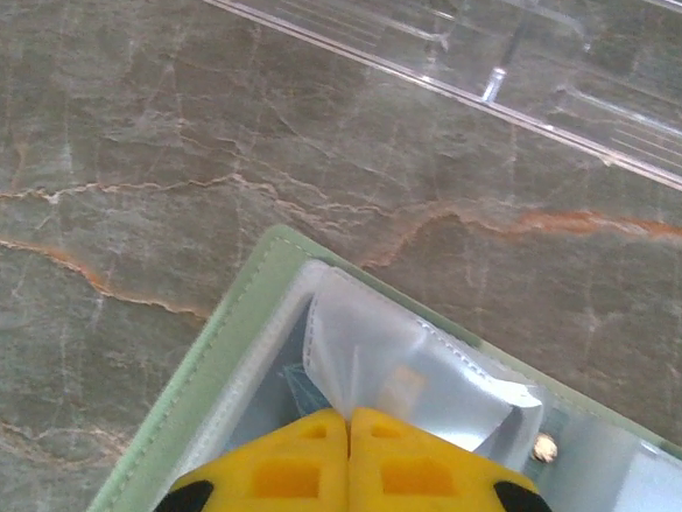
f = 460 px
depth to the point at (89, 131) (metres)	0.13
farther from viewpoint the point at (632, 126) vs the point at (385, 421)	point at (632, 126)
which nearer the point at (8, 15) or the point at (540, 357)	point at (540, 357)
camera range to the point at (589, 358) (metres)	0.11
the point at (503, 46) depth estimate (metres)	0.13
